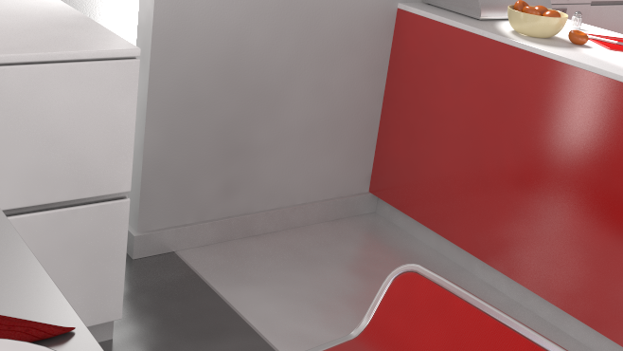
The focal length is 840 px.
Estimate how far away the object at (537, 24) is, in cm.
290.7
